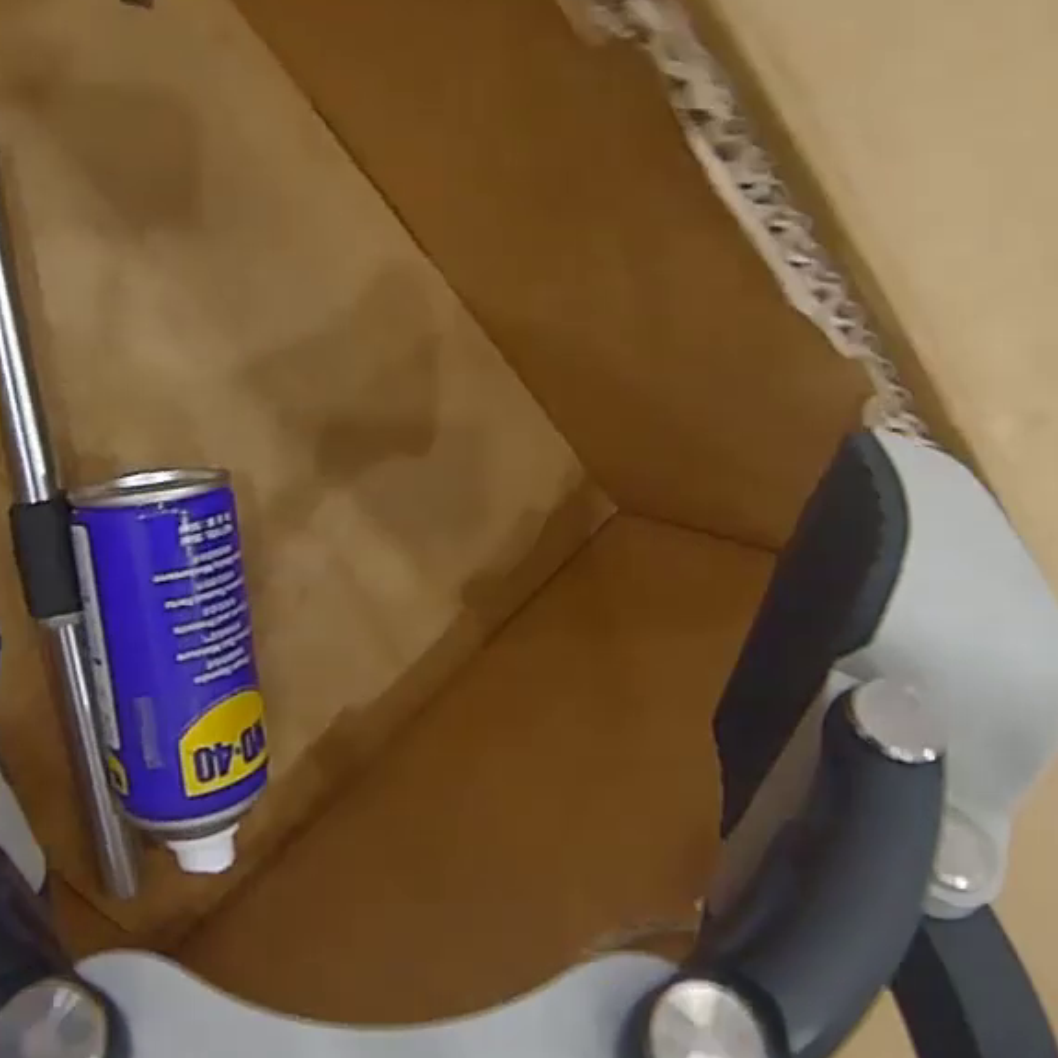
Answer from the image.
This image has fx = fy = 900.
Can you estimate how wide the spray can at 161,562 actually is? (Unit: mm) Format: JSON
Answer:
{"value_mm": 39}
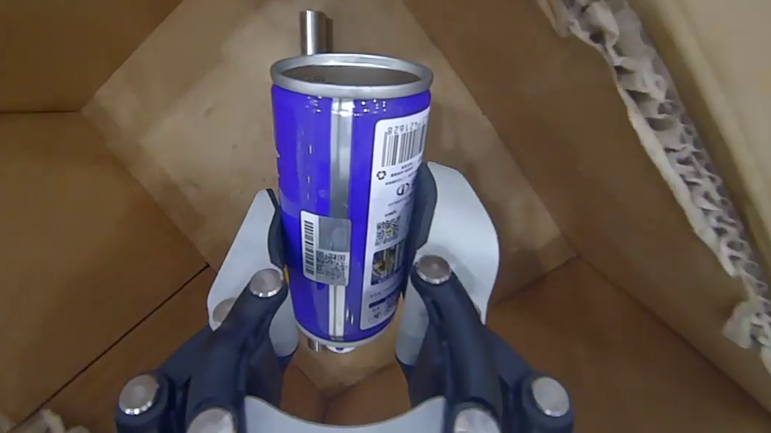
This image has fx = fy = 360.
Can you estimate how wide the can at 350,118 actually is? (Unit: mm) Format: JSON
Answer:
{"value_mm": 37}
